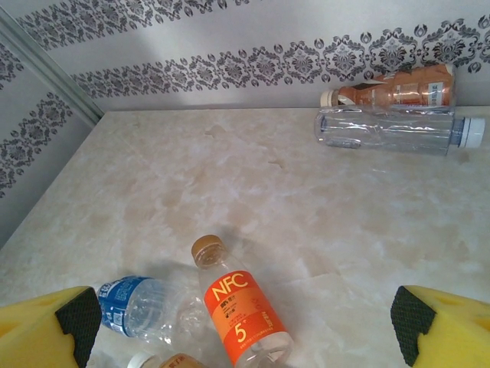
Q1. Is it accurate to tell a viewer of this photo that the orange-labelled bottle located at [237, 307] sits on the left side of the blue-labelled bottle located at [142, 307]?
A1. No.

Q2. If you rotated the image a half turn, which side of the blue-labelled bottle located at [142, 307] would the orange-labelled bottle located at [237, 307] be on, left or right?
A2. Left.

